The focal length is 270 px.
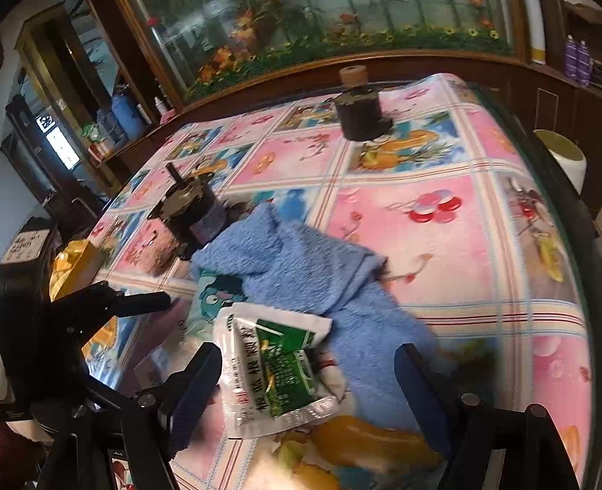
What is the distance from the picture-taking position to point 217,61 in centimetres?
111.6

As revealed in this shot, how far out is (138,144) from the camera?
1410mm

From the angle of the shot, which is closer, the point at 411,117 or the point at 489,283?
the point at 489,283

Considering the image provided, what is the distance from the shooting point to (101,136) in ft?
4.880

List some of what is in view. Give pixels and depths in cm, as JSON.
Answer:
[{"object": "blue towel", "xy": [299, 258], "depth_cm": 14.4}, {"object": "green sachet", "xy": [275, 367], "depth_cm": 13.5}]

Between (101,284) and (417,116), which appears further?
(417,116)

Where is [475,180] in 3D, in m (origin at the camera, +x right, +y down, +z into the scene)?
(0.149, -0.060, 0.188)

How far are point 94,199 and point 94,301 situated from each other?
418.2 cm

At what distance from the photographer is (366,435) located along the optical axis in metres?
0.110

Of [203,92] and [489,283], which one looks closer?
[489,283]

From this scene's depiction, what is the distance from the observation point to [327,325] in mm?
144

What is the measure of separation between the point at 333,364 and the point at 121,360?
20.9cm

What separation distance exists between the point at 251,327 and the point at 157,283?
0.171 meters

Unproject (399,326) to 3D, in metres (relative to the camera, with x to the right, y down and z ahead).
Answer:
(0.055, 0.045, 0.136)

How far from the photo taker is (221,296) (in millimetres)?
168

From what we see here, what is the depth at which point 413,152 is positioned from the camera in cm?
26.0

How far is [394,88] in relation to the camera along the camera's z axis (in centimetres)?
43.6

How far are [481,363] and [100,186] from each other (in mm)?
2877
